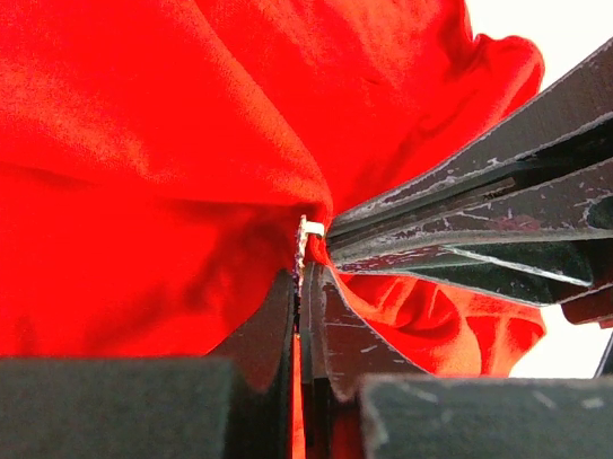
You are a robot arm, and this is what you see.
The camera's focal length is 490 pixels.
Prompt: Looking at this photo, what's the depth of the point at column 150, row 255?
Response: 13.9 cm, roughly.

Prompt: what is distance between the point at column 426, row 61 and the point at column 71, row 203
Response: Straight line: 16.9 cm.

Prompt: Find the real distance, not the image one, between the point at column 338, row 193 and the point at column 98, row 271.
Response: Roughly 9.1 cm.

